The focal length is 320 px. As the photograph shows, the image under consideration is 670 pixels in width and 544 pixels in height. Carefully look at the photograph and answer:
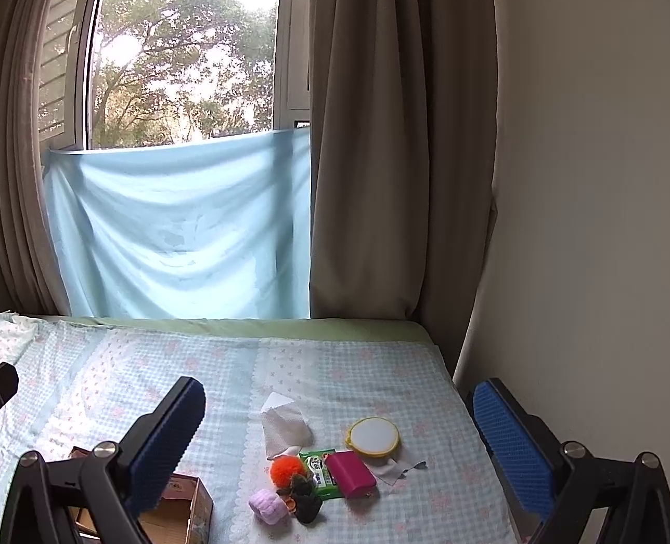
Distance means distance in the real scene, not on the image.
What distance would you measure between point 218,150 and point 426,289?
2.932 feet

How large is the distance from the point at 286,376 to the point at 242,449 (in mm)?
253

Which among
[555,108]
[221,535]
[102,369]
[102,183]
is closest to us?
[221,535]

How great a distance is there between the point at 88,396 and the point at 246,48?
1.280 meters

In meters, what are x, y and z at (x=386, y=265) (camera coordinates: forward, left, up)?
(0.995, -0.162, 0.022)

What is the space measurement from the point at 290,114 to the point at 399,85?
437 mm

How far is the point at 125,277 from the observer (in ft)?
3.953

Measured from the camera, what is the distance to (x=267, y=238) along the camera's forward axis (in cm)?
119.8

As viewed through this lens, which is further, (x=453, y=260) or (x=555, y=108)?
(x=453, y=260)

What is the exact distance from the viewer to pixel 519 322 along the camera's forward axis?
75.9 cm

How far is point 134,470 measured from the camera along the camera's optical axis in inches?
2.28

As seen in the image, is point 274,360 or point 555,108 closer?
point 555,108

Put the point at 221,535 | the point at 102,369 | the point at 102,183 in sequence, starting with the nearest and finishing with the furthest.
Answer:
1. the point at 221,535
2. the point at 102,369
3. the point at 102,183

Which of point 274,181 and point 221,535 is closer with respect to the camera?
point 221,535

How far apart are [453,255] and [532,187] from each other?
36.1 centimetres

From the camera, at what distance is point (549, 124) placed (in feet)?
1.923

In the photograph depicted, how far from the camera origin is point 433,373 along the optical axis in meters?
0.828

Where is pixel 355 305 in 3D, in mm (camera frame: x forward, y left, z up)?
(1087, -68, -115)

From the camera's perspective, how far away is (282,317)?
4.359ft

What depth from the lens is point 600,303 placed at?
469mm

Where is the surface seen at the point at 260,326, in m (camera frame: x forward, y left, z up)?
(1.040, 0.251, -0.180)

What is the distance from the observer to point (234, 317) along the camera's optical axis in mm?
1319

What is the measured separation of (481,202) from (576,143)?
401 millimetres
